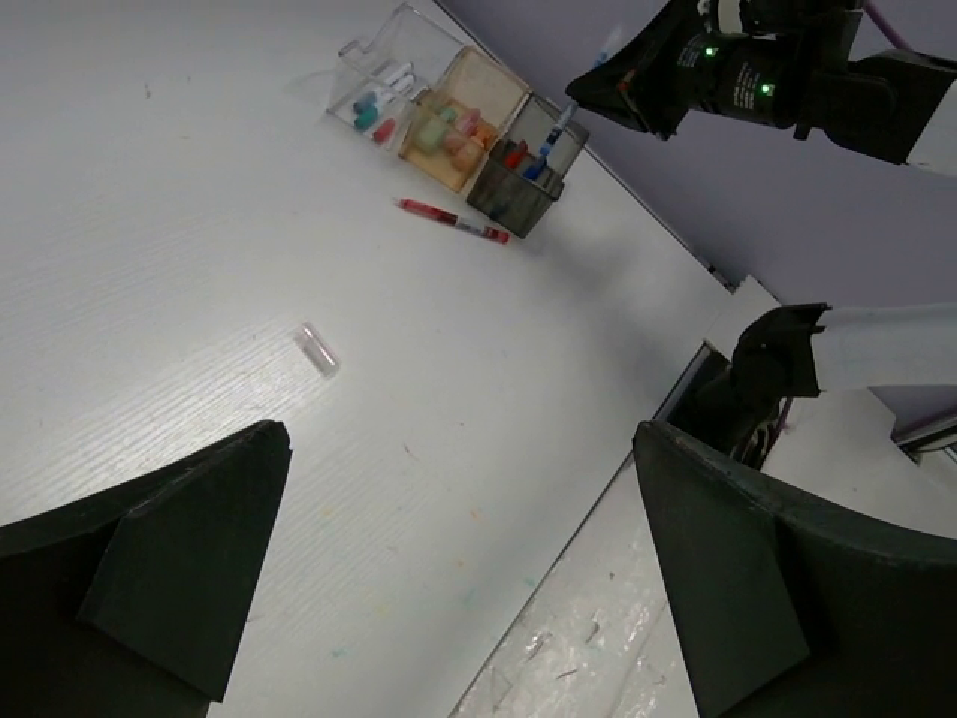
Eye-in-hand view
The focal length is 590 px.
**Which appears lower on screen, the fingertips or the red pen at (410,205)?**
the fingertips

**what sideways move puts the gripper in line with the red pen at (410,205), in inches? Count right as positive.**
-2.4

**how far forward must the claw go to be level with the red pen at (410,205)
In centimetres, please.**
38.6

